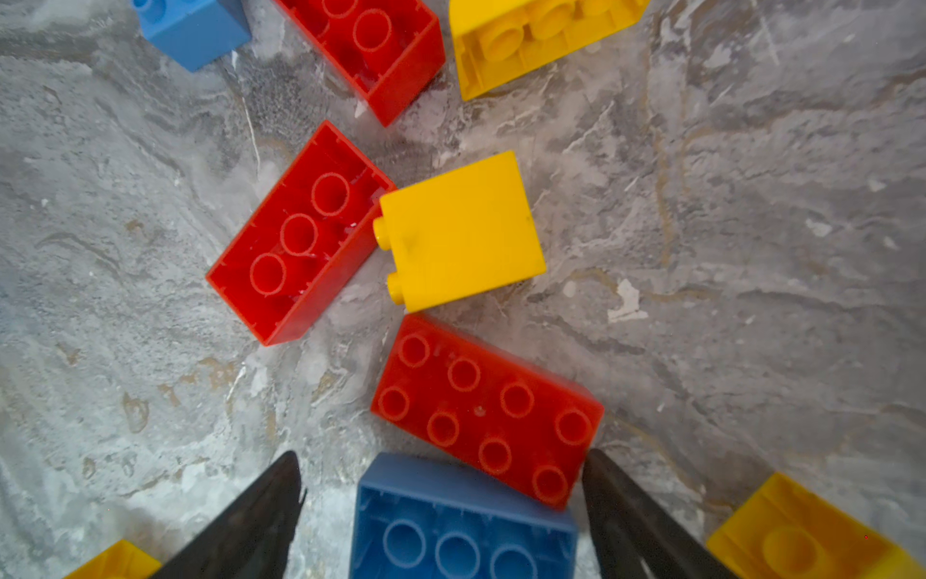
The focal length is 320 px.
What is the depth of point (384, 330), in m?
0.12
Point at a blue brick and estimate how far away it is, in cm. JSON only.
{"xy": [442, 521], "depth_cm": 9.9}
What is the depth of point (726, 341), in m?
0.10
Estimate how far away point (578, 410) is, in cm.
9.2
